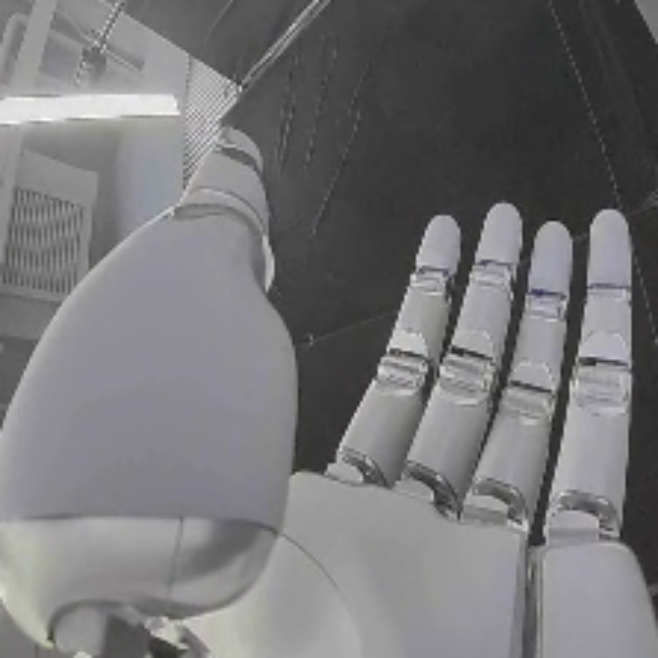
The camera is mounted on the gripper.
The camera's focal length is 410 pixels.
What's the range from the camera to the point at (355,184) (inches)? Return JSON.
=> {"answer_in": 43.5}
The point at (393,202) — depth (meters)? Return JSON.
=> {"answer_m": 1.040}
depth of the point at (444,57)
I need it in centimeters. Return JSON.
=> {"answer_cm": 92.5}
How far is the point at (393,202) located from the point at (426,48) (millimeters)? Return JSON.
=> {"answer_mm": 354}
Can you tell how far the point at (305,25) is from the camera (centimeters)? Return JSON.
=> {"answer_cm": 119.6}
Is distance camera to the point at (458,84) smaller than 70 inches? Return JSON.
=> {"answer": true}
